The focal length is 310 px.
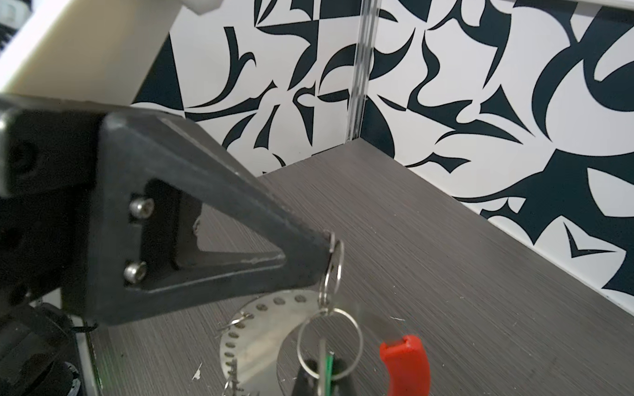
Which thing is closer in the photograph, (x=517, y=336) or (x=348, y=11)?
(x=517, y=336)

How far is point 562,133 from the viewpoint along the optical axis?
0.548m

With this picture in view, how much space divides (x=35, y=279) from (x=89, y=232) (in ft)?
0.071

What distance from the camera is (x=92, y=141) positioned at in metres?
0.093

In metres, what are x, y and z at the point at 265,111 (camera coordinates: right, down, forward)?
(-0.123, -0.194, 0.745)

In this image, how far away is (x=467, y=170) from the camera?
2.330ft

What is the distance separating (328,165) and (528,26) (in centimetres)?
47.4

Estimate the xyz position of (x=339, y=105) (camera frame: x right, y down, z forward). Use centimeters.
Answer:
(6.1, -24.7, 88.0)

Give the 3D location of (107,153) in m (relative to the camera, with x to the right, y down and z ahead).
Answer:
(-0.062, -0.013, 0.094)

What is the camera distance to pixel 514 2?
1.777ft

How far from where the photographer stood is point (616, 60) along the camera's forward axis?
0.465 m

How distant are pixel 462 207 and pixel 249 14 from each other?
0.592 m

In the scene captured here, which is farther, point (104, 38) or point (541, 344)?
point (541, 344)

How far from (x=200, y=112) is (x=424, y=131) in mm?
524

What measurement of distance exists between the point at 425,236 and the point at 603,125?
33.5cm

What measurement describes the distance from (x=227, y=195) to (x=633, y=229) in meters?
0.690

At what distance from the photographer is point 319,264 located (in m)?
0.111

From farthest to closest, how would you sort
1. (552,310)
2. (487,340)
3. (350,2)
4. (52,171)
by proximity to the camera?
(350,2)
(552,310)
(487,340)
(52,171)

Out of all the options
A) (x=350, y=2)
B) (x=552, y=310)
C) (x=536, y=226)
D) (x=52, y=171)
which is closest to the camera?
(x=52, y=171)

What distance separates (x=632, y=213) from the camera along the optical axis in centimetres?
50.4

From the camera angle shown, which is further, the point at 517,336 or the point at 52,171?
the point at 517,336

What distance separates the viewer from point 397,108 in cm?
81.4

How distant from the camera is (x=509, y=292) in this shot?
53.3 centimetres
